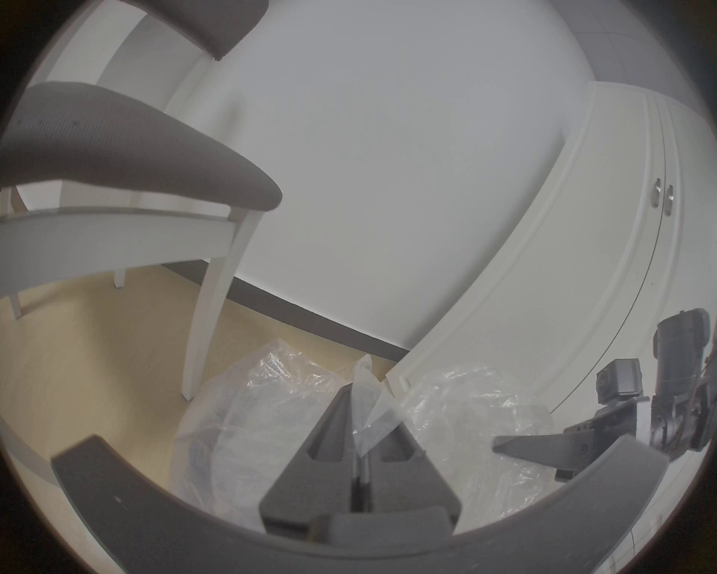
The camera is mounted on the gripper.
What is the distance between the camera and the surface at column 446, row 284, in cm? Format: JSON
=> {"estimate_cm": 80.4}
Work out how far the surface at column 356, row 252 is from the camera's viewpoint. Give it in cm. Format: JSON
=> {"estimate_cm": 63.6}
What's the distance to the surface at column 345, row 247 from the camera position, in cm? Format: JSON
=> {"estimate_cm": 61.9}
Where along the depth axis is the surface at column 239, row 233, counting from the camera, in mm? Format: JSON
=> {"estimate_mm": 178}
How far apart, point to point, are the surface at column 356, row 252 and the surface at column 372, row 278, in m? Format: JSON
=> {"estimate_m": 0.118}
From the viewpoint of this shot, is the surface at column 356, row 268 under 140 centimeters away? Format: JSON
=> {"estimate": true}
